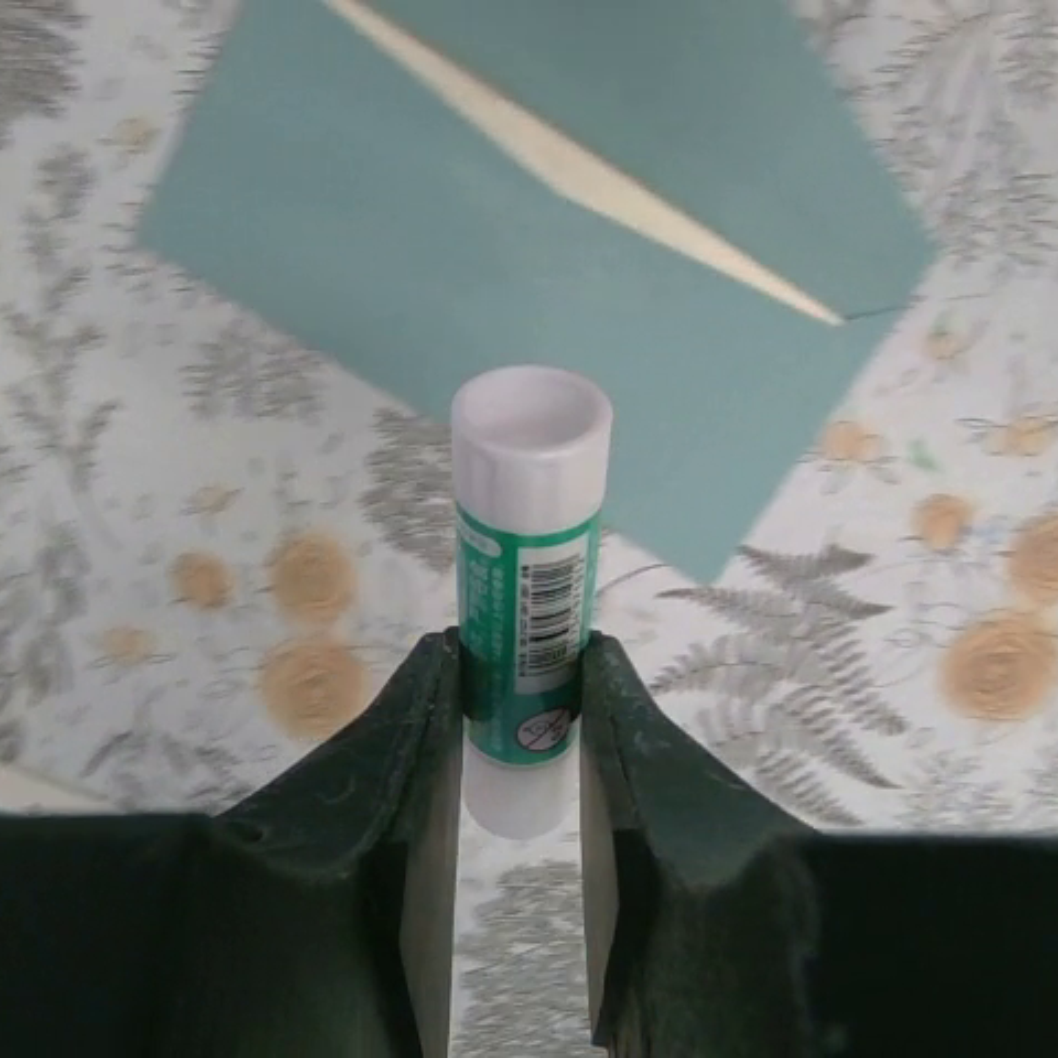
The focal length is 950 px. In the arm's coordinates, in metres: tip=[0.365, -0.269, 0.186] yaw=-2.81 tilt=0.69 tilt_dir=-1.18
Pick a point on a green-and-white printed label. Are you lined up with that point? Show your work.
Green-and-white printed label: at (527, 574)
Spot straight below the gripper: (521, 658)
Gap right in the image ~ 0.002 m
Gap up in the image ~ 0.019 m
Image right, in the arm's axes = (cos(yaw), sin(yaw)) = (cos(-2.81), sin(-2.81)) = (-0.946, -0.326)
Image up, in the arm's axes = (-sin(yaw), cos(yaw)) = (0.326, -0.946)
Move = gap right * image right + gap up * image up = 0.002 * (-0.946, -0.326) + 0.019 * (0.326, -0.946) = (0.004, -0.019) m
Goal = tip + move = (0.365, -0.269) + (0.004, -0.019) = (0.369, -0.288) m
Distance to move = sqrt(0.004**2 + (-0.019)**2) = 0.019 m
Lined up (within 0.02 m)? 0.019 < 0.02, so yes
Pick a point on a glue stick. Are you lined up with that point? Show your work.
Glue stick: at (534, 417)
Spot straight below the gripper: (521, 658)
Gap right in the image ~ 0.004 m
Gap up in the image ~ 0.039 m
Image right, in the arm's axes = (cos(yaw), sin(yaw)) = (cos(-2.81), sin(-2.81)) = (-0.946, -0.326)
Image up, in the arm's axes = (-sin(yaw), cos(yaw)) = (0.326, -0.946)
Move = gap right * image right + gap up * image up = 0.004 * (-0.946, -0.326) + 0.039 * (0.326, -0.946) = (0.009, -0.038) m
Goal = tip + move = (0.365, -0.269) + (0.009, -0.038) = (0.374, -0.307) m
Distance to move = sqrt(0.009**2 + (-0.038)**2) = 0.039 m
Lined up (within 0.02 m)? 0.039 >= 0.02, so no
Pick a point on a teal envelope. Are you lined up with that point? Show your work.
Teal envelope: at (340, 203)
Spot straight below the gripper: (521, 658)
Gap right in the image ~ -0.068 m
Gap up in the image ~ 0.095 m
Image right, in the arm's axes = (cos(yaw), sin(yaw)) = (cos(-2.81), sin(-2.81)) = (-0.946, -0.326)
Image up, in the arm's axes = (-sin(yaw), cos(yaw)) = (0.326, -0.946)
Move = gap right * image right + gap up * image up = -0.068 * (-0.946, -0.326) + 0.095 * (0.326, -0.946) = (0.095, -0.068) m
Goal = tip + move = (0.365, -0.269) + (0.095, -0.068) = (0.460, -0.337) m
Distance to move = sqrt(0.095**2 + (-0.068)**2) = 0.117 m
Lined up (within 0.02 m)? 0.117 >= 0.02, so no
